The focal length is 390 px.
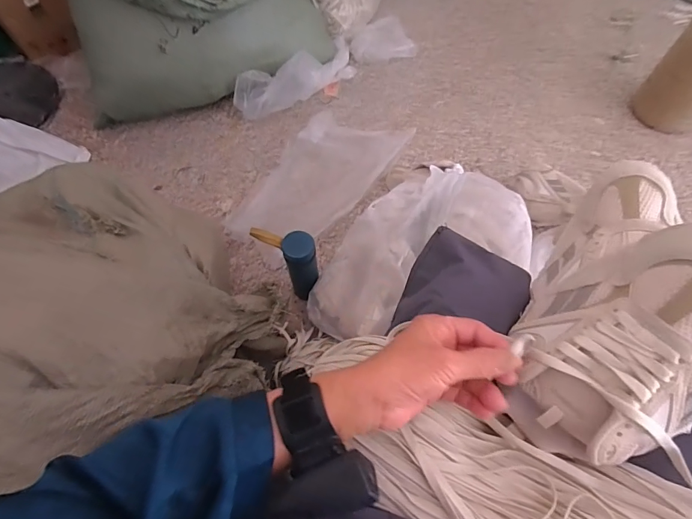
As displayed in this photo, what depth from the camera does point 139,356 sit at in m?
0.49

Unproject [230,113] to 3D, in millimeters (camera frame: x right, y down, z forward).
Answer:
(-338, -428, 1152)

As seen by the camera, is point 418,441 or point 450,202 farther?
point 450,202

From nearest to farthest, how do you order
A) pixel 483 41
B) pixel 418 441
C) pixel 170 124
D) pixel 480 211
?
pixel 418 441 → pixel 480 211 → pixel 170 124 → pixel 483 41

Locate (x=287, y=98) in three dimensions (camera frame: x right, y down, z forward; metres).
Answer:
(-0.168, -0.462, 1.132)

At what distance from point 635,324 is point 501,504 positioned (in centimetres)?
18.0

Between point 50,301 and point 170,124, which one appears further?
point 170,124

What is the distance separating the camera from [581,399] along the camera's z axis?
307mm

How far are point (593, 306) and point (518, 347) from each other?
6.9 cm

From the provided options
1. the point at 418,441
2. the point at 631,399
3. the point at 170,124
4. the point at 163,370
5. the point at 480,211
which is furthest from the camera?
the point at 170,124

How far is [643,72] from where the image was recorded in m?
1.23

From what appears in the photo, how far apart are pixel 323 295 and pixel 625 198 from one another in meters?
0.55

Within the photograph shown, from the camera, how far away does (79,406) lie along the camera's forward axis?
41.9 cm

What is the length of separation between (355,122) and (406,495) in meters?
1.02

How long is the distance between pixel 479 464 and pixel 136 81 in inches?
45.81

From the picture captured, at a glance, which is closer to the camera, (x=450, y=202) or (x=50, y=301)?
(x=50, y=301)

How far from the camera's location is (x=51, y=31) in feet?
3.81

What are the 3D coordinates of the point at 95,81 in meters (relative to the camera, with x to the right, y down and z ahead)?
(-0.633, -0.449, 0.997)

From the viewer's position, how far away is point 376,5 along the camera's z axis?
51.42 inches

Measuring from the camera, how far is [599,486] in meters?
0.32

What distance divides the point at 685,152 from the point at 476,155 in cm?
58.4

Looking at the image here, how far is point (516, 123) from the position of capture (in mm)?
1160

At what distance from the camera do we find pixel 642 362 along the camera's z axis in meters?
0.28
